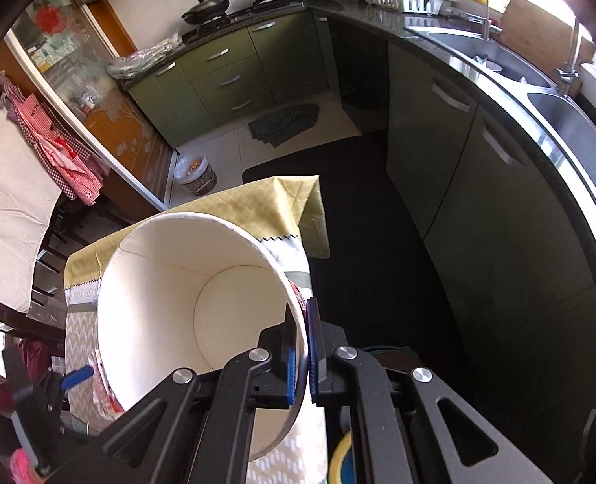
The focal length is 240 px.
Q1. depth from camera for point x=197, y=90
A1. 51 in.

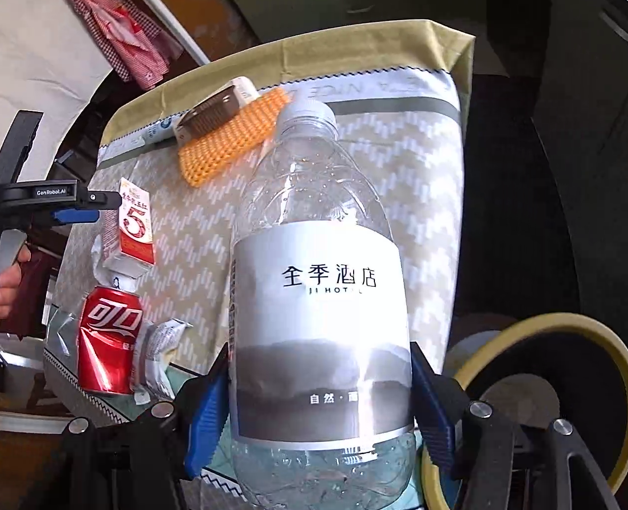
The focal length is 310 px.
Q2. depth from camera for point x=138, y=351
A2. 9 in.

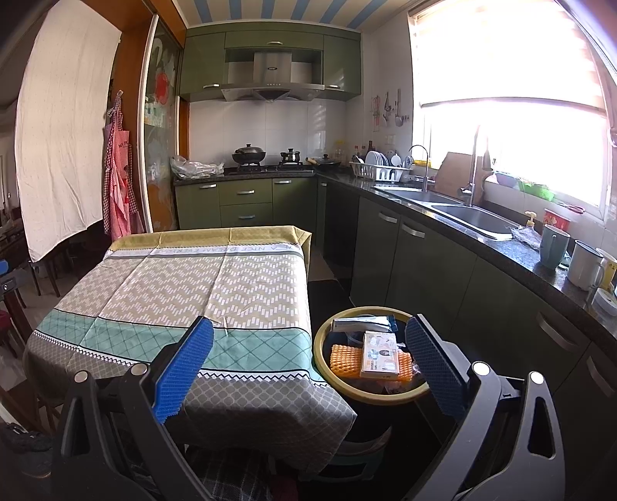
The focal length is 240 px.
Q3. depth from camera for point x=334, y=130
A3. 93 in.

